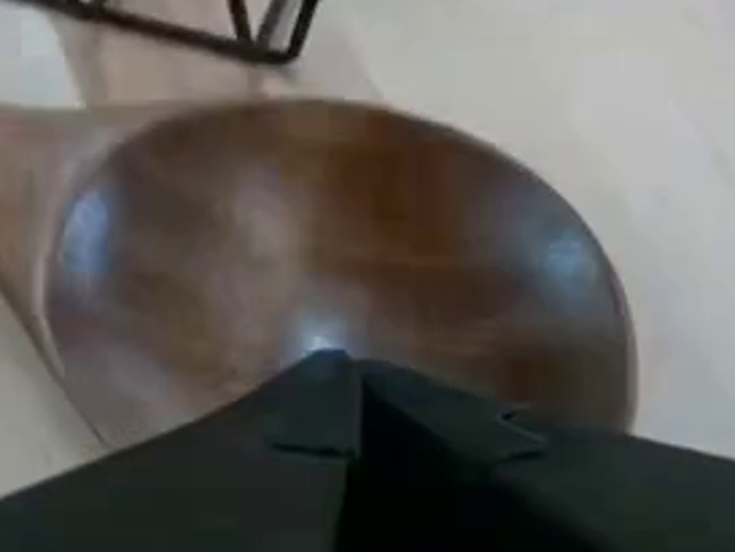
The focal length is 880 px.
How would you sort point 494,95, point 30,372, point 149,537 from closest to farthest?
point 149,537 → point 30,372 → point 494,95

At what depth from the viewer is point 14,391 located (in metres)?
0.109

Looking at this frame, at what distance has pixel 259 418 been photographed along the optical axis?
7.1 cm

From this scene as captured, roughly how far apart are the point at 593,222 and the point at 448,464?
0.223 ft

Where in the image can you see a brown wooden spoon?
[308, 254]

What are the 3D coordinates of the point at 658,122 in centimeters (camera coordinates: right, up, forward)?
(4.2, 2.3, 13.2)

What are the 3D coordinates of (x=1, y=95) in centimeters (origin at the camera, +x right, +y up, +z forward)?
(-5.5, 2.7, 12.6)

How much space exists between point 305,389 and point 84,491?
3.6 centimetres

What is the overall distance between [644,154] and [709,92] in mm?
16

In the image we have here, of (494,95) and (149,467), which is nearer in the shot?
(149,467)

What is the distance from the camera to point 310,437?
0.066 meters

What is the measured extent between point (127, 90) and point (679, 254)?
3.24 inches

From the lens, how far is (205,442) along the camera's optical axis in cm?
6.3

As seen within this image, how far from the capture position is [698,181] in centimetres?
12.9

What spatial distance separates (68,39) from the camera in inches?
5.18

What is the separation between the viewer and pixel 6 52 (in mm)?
130

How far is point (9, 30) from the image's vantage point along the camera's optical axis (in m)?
0.131

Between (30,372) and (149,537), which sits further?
(30,372)
